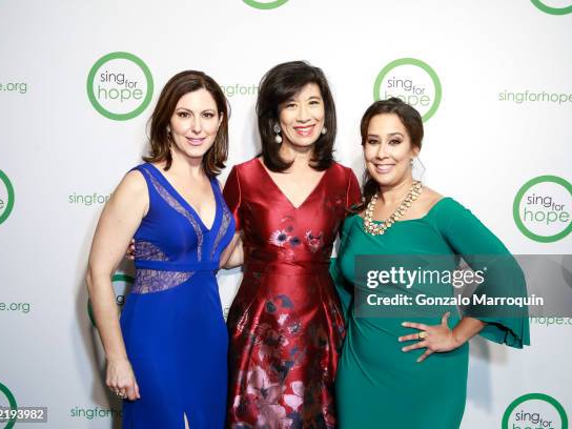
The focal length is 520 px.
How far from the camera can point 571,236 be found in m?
2.34

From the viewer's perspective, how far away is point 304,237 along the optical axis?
6.22 feet

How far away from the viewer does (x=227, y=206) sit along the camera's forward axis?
77.2 inches

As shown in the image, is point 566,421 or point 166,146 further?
point 566,421

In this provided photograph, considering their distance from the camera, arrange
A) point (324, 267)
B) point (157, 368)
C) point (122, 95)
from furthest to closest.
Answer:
point (122, 95), point (324, 267), point (157, 368)

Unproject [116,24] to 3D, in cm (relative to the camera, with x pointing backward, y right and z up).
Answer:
(-230, -75, 83)

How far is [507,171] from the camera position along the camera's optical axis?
7.60 ft

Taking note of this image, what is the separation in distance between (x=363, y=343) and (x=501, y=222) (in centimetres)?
100

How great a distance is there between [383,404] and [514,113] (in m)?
1.42

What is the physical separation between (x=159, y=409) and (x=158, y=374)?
4.5 inches

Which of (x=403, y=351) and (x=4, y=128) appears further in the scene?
(x=4, y=128)

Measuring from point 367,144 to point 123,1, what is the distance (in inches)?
51.5

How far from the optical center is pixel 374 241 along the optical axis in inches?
68.8

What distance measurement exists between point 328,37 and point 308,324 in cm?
124

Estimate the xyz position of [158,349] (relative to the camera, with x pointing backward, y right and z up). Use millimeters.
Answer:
(-1642, -402, -425)

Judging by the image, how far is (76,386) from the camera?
2.42 m

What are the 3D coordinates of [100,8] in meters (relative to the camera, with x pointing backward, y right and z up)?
(-2.30, -0.82, 0.91)

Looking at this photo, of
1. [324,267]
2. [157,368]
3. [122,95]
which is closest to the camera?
[157,368]

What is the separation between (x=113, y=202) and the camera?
1.61 metres

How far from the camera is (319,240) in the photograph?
1913mm

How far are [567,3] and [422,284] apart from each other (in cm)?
152

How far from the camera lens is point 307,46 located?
2.27m
